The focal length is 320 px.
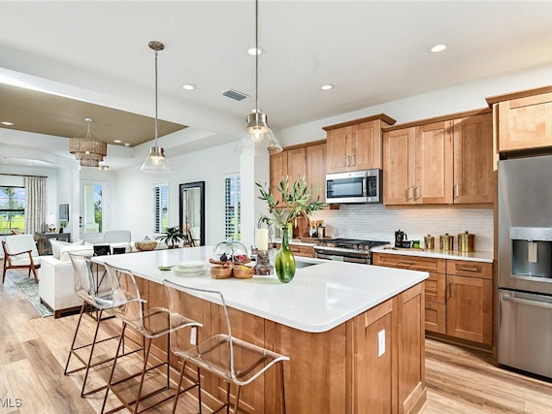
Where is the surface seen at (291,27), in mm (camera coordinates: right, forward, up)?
(119, 2501, 1415)

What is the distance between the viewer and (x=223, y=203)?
6434 millimetres

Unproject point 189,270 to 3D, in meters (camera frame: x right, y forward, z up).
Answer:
(-0.63, 2.29, -0.46)

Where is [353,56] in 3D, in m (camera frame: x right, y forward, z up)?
(0.72, 2.99, 1.41)

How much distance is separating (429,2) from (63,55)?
3.09m

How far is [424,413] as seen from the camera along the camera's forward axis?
86.2 inches

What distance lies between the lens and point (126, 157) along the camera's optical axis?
8175 mm

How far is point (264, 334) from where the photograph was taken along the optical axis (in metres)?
1.78

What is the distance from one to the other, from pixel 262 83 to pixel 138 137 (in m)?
4.55

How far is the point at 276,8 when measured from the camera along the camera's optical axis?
2254mm

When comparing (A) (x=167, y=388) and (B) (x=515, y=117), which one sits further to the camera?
(B) (x=515, y=117)

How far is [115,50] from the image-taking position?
2.79 meters

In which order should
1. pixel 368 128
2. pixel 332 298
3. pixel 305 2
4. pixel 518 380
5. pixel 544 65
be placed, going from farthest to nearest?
pixel 368 128
pixel 544 65
pixel 518 380
pixel 305 2
pixel 332 298

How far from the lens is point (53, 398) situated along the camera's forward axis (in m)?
2.25

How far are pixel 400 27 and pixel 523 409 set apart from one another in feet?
9.63

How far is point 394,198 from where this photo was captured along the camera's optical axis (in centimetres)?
403

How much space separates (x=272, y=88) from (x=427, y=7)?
6.00 ft

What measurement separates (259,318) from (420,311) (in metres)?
1.19

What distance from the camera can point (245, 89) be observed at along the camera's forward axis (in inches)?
148

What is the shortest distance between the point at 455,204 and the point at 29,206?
1124 cm

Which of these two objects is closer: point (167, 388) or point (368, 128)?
point (167, 388)

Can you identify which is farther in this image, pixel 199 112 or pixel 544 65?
pixel 199 112

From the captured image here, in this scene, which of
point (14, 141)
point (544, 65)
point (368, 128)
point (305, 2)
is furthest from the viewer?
point (14, 141)
